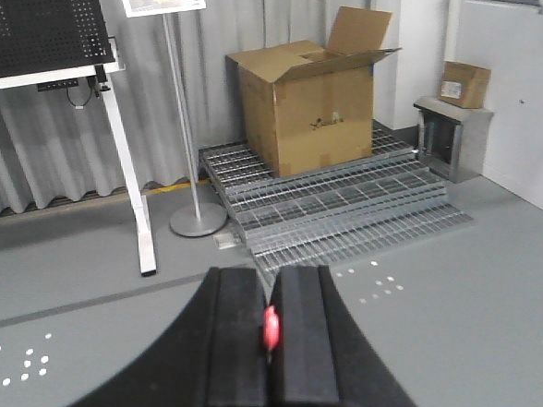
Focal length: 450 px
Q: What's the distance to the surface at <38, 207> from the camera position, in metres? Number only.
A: 2.29
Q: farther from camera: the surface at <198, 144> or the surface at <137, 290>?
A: surface at <198, 144>
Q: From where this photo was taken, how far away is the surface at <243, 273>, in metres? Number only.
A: 0.12
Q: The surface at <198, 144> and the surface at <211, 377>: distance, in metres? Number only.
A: 2.44
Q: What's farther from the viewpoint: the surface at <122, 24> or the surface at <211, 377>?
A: surface at <122, 24>
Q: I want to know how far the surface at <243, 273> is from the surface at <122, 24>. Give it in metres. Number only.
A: 2.19
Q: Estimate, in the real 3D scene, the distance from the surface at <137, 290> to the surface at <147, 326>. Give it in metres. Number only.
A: 0.20
